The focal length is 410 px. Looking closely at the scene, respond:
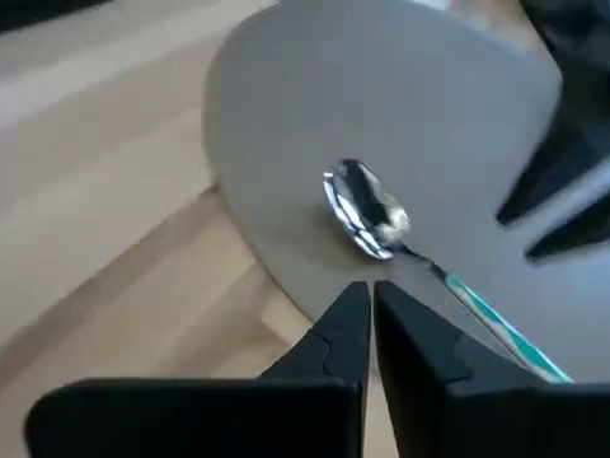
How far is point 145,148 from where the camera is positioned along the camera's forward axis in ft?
0.713

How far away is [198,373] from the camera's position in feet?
0.544

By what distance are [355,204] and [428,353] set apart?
0.157 m

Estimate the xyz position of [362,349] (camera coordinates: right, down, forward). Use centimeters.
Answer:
(1.0, 2.0, 6.8)

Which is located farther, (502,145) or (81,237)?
(502,145)

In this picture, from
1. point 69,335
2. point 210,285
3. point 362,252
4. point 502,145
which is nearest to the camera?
point 69,335

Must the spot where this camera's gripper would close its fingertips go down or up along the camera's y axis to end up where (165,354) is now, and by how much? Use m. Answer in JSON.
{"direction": "down", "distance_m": 0.030}

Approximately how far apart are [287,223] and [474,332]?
0.114 m

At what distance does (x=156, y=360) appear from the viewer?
0.538 ft

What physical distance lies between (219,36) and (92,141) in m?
0.125

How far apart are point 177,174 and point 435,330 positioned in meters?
0.172

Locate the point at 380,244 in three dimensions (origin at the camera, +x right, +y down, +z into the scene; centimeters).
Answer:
(4.0, 0.8, 21.6)

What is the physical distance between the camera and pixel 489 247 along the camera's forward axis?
0.814 feet

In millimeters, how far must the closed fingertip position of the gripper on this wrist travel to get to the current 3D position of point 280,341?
83

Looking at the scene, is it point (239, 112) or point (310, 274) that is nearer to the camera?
point (310, 274)

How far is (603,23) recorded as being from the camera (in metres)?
0.177

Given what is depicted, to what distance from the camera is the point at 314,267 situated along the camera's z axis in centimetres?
20.6

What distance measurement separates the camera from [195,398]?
0.034 metres

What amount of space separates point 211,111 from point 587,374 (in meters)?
0.260

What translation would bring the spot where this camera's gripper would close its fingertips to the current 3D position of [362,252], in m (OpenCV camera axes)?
(0.015, -0.008, 0.110)

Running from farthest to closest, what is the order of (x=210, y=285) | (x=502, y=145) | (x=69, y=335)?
(x=502, y=145)
(x=210, y=285)
(x=69, y=335)

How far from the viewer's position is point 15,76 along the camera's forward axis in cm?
21.9

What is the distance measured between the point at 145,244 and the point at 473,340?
0.156 m

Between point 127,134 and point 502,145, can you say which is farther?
point 502,145

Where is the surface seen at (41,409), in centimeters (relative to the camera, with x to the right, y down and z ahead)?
(-2.2, 1.5, 3.5)

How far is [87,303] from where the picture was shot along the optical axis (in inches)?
6.64

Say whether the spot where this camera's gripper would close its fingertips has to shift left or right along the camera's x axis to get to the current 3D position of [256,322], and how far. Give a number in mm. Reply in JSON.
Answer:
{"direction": "left", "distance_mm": 37}
